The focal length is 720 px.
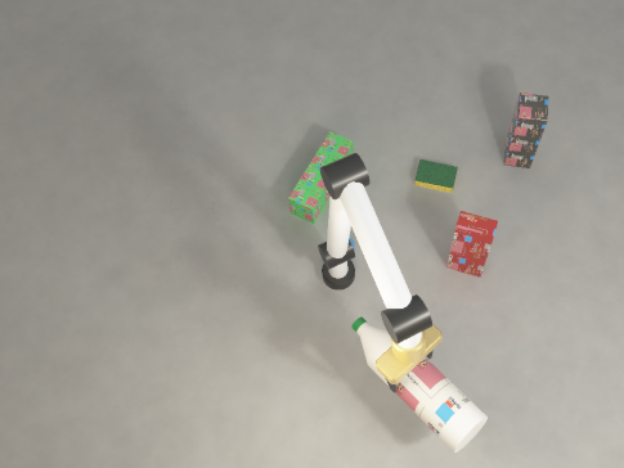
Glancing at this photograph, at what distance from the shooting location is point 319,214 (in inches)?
68.22

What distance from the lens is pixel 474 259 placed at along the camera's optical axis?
1.562 meters

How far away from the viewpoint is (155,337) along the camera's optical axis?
162.5 cm

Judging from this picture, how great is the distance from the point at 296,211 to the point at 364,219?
0.603m

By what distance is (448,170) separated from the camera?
1.737 m

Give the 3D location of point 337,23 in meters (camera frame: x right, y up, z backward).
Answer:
(0.075, 0.590, -2.016)

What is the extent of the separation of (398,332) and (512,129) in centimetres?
78.5

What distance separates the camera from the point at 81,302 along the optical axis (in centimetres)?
167.7

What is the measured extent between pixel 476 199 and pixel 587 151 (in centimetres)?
32.9

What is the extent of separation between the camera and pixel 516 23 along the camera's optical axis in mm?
1978

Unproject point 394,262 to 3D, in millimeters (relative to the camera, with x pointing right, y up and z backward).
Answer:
(130, -46, -1119)

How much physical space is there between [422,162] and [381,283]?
706 millimetres

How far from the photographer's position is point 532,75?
1.891 meters

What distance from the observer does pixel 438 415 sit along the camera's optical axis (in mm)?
1270

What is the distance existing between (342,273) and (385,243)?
1.590 feet

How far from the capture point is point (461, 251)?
5.091 ft

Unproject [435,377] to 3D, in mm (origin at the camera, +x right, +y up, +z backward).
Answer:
(228, -265, -1304)
